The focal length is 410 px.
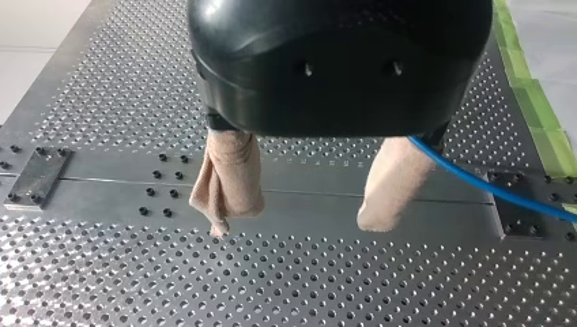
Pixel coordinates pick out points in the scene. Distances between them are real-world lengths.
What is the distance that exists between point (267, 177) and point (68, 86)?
1.239ft

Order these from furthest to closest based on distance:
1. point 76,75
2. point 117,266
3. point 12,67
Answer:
point 12,67 > point 76,75 > point 117,266

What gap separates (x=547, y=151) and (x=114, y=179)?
60.5 centimetres

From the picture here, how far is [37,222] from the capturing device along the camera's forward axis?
0.512 meters

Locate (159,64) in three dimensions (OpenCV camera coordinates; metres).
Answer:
(-0.229, -0.192, 0.712)

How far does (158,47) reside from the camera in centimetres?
74.4

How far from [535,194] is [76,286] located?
0.572 metres

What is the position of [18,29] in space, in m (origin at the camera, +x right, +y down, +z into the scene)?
(-1.182, -0.632, 1.774)

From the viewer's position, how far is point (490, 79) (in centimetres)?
69.5

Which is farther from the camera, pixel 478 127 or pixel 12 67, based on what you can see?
pixel 12 67

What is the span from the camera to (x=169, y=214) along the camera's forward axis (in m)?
0.521

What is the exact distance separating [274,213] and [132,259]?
0.574 feet

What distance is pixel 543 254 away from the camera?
491mm

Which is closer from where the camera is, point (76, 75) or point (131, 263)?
point (131, 263)

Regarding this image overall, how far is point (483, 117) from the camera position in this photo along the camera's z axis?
2.087 ft

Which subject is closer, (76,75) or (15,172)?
(15,172)

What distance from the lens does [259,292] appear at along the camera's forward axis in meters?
0.458

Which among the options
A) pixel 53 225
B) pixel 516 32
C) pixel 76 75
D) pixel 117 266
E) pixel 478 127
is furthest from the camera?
pixel 516 32

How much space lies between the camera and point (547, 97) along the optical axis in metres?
0.669

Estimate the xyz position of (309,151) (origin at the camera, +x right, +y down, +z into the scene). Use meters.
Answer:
(0.023, -0.035, 0.590)

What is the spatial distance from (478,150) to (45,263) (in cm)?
57.9

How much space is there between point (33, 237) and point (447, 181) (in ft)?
1.730

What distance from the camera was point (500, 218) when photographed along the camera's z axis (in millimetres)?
516
